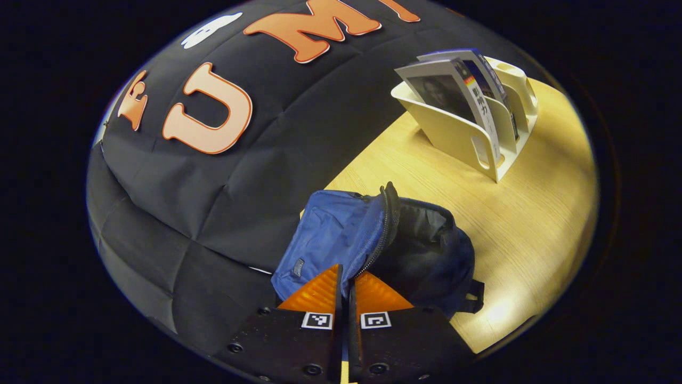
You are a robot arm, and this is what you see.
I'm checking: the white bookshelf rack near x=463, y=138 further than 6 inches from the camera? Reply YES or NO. YES
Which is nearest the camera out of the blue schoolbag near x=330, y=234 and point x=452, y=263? Point x=452, y=263
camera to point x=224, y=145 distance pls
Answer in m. 0.445 meters
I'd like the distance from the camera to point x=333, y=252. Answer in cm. 32.6 centimeters
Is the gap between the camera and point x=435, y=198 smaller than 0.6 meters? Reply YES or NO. YES
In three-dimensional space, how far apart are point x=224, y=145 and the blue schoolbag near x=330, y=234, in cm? 47.1 centimeters
